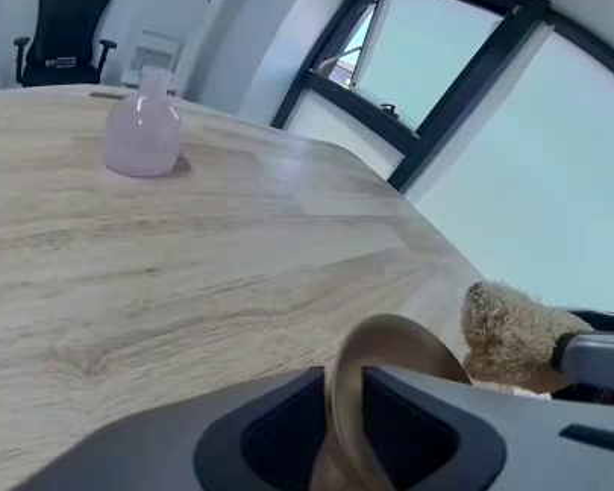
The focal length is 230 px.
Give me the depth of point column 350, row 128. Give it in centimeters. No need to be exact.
114 cm
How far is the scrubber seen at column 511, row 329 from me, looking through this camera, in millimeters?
82 mm
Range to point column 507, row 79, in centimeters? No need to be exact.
60 cm
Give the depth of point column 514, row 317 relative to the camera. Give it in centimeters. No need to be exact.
8 cm
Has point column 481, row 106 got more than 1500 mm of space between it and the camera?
no
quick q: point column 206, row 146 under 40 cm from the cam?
yes
